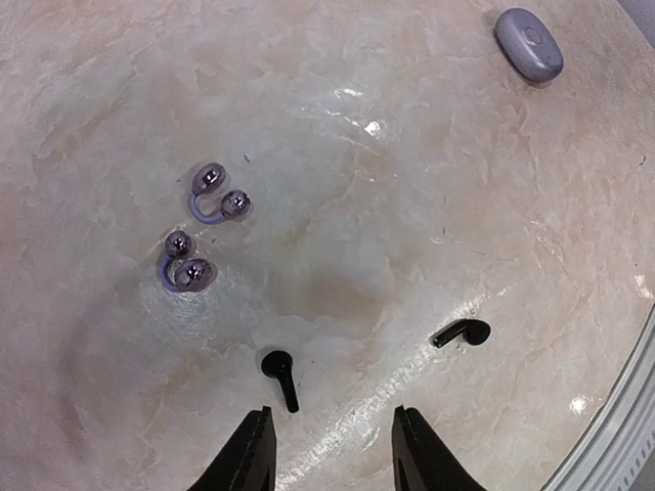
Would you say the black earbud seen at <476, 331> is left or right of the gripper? right
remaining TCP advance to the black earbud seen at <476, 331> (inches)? 3.2
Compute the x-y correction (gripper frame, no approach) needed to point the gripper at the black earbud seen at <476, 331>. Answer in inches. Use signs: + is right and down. (3.1, 1.4)
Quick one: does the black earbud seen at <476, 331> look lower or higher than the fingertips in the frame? higher
